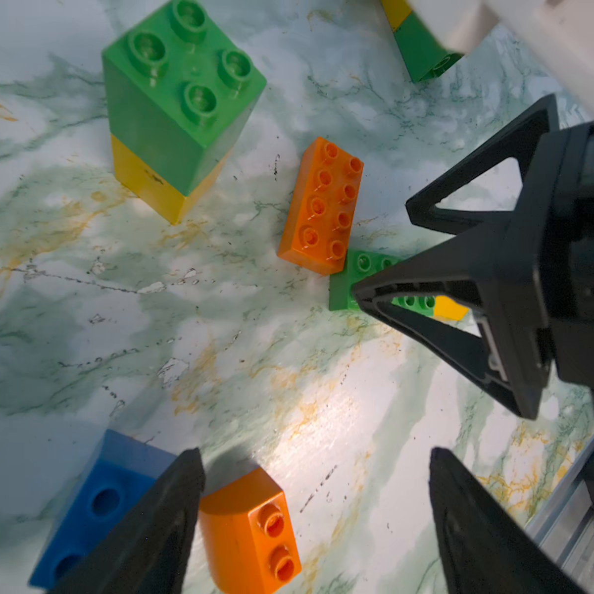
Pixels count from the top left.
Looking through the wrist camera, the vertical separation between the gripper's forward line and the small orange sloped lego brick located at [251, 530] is two inches down.
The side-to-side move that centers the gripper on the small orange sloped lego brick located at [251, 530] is one inch to the left.
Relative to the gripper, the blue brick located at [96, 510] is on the left.
